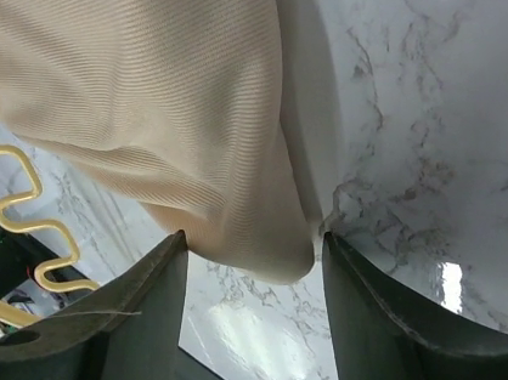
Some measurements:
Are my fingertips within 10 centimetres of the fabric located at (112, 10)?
yep
